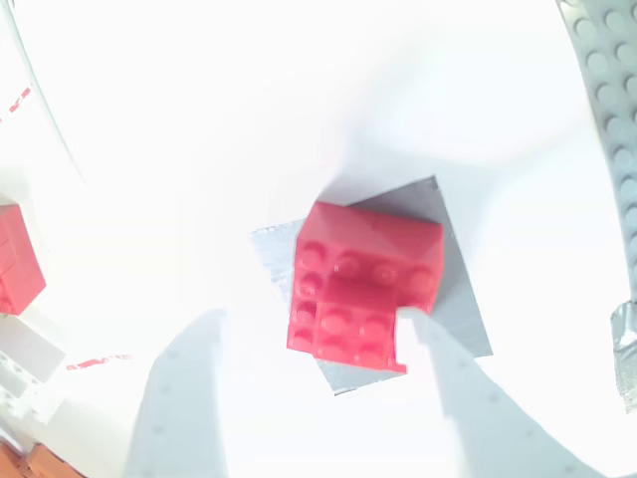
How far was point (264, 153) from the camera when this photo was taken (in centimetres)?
13.1

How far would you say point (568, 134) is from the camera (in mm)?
118

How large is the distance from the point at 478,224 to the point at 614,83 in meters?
0.05

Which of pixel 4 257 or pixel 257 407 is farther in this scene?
pixel 257 407

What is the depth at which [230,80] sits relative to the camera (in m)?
0.12

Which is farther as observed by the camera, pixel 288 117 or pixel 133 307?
pixel 133 307

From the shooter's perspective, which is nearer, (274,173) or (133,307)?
(274,173)

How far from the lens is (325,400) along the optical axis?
0.543ft

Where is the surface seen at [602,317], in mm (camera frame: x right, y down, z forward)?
(73, 28, 138)

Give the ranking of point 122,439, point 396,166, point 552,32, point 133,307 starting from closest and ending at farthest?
point 552,32
point 396,166
point 133,307
point 122,439

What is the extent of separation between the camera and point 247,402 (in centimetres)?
17.1

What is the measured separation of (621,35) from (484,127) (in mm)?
43

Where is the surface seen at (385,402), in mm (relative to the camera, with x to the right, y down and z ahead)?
(11, 58, 163)

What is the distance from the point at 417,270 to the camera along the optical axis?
0.12m

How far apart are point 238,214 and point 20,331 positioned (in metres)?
0.12

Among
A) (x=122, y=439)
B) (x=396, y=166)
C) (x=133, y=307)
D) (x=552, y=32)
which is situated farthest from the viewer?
(x=122, y=439)

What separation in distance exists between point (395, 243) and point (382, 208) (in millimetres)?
14

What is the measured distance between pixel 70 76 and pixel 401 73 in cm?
9.1

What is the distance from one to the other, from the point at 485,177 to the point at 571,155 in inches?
0.89

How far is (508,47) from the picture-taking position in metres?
0.11

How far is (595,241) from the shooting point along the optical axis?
12.9cm

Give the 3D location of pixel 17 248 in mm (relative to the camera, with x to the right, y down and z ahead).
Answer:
(-111, 10, 148)

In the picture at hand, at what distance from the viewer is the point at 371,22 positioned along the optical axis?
0.373ft
